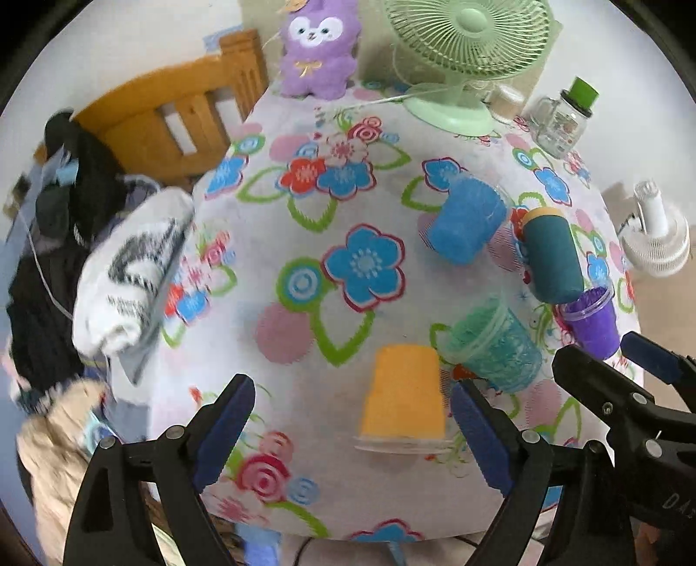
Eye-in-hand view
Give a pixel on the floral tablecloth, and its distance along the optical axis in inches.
(305, 209), 11.4 inches
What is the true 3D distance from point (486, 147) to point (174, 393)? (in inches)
21.3
